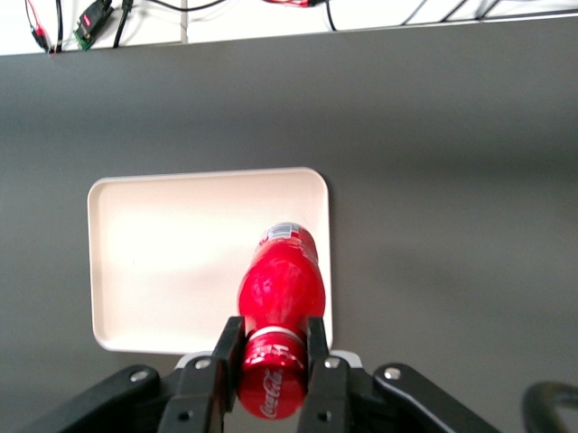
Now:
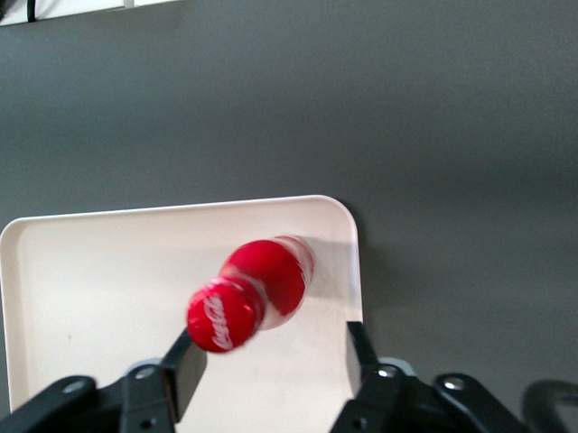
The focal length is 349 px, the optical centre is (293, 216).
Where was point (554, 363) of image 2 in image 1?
[443, 274]
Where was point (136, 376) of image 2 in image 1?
on the gripper
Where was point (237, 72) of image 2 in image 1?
[255, 89]
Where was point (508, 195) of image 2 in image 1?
[420, 172]
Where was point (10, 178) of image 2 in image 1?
[95, 152]
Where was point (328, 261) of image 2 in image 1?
[310, 211]
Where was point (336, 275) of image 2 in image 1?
[314, 220]
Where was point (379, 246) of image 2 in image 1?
[342, 202]
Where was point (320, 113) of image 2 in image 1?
[308, 117]
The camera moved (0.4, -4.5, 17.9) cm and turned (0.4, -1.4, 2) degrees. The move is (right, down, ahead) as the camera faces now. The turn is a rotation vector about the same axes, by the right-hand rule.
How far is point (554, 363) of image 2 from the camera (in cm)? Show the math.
In image 1: (443, 274)
Lens distortion: small
With the camera's turn undone = (443, 274) rotated by (-0.4, 1.4, -2) degrees = (455, 272)
Parallax in x = 455 - 554 = -99 px
Pixels from centre = 455 - 293 = 162 px
Depth = (focal length * move right - pixels from centre * move ahead) / parallax = (349 * 0.4 - 162 * 17.9) / (-99) = (139.6 - 2899.8) / (-99) = -2760.2 / (-99) = 27.9 cm
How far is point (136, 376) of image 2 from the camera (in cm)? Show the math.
In image 1: it moves with the camera, so can't triangulate
Estimated depth ~ 10.3 cm
